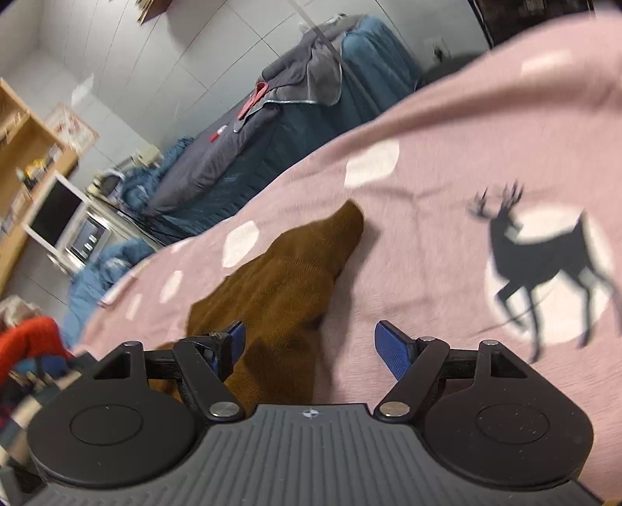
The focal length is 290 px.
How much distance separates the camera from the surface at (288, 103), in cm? 65.0 cm.
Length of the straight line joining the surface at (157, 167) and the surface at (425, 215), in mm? 2057 mm.
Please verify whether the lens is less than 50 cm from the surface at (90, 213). No.
